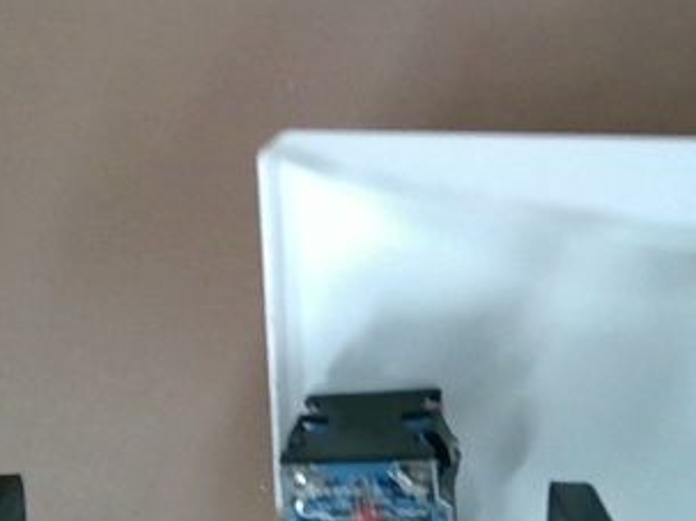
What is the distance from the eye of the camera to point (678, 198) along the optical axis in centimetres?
17.4

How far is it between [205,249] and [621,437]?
0.27 m

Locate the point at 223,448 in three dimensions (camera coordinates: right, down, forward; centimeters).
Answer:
(-6.5, 9.8, 47.6)

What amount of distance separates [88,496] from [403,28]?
0.31 meters

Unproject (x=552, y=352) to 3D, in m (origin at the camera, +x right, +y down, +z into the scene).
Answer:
(0.045, 0.020, 0.196)

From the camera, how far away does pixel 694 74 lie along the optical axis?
0.37 metres

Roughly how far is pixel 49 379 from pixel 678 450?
35.5 centimetres

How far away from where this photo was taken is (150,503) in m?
0.50

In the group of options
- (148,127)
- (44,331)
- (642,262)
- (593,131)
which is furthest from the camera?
(44,331)

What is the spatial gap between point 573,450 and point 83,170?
0.965ft

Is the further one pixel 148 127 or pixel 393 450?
pixel 148 127

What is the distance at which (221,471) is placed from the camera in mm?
482

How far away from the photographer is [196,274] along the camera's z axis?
43.9 cm

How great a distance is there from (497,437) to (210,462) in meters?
0.30

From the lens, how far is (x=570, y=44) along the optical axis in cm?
37.4

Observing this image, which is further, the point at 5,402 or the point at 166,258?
the point at 5,402

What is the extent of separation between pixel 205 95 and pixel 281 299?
0.751 ft

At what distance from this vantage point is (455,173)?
0.18 meters

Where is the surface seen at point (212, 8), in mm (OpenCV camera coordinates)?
(-60, -112, 387)

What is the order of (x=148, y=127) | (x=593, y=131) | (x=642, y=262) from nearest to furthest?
(x=642, y=262)
(x=593, y=131)
(x=148, y=127)

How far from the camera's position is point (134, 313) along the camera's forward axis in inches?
17.77

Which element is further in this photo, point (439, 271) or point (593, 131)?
point (593, 131)

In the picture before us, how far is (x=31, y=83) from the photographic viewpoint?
0.41 meters
